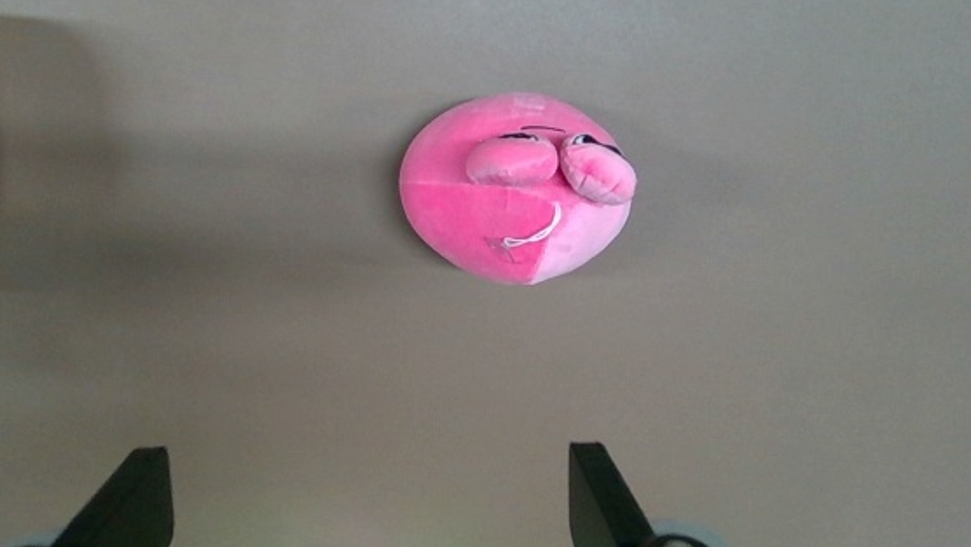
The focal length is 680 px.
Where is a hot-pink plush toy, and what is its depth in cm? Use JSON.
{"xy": [519, 186], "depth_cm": 44.9}
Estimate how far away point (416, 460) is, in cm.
68.9
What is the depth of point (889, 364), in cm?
65.6
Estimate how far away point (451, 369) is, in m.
0.67
